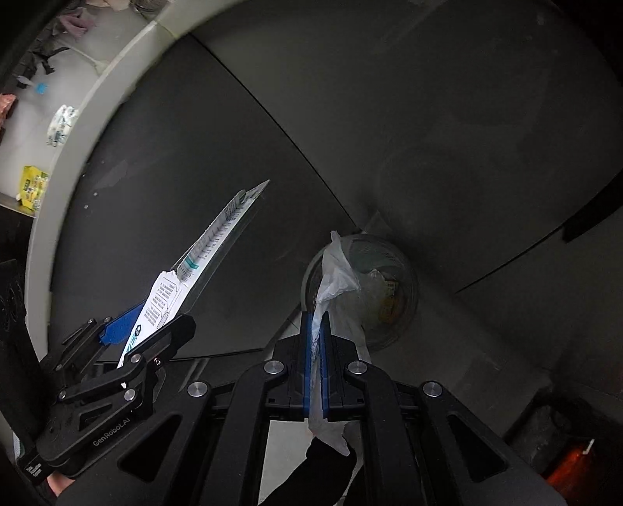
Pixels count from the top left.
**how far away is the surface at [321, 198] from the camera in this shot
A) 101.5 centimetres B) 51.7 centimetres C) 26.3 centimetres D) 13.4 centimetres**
B

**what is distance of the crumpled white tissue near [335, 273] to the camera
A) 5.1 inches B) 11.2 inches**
A

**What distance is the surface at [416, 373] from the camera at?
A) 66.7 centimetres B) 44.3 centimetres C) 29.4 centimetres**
A

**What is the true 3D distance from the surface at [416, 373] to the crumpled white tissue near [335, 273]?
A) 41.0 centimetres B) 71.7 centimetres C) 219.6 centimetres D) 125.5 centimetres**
B

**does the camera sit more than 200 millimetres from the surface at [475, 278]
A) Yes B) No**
A

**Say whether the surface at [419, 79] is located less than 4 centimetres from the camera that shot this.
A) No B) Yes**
A

